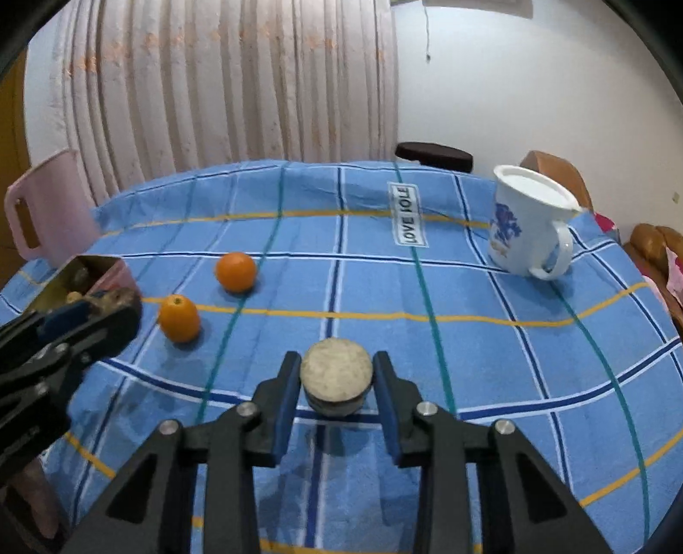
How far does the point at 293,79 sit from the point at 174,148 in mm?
771

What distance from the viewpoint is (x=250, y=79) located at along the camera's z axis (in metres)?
1.029

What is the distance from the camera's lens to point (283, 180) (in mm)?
327

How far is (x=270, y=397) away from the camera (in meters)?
0.083

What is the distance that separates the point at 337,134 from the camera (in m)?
1.703

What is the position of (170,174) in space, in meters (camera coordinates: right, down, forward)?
(-0.732, -0.460, 0.908)

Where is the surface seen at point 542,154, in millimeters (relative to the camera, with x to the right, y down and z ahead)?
(1006, -632, 933)

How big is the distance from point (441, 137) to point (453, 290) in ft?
7.957

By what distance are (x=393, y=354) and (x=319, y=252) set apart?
13.9 cm

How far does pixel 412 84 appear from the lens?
6.260 ft

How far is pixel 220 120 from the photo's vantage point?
1014 mm

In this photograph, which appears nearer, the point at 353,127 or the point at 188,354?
the point at 188,354

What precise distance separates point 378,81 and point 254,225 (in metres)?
2.209

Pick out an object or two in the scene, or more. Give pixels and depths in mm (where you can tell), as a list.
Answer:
- dark stool (433, 155): 1687 mm
- table (516, 364): 152 mm
- pink jug (45, 213)
- pale flat-topped round fruit (336, 371): 110 mm

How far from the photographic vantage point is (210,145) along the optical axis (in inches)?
41.88

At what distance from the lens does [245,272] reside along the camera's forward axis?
0.212m

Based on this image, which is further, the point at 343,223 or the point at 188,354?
the point at 343,223

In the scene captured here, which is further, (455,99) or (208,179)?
(455,99)
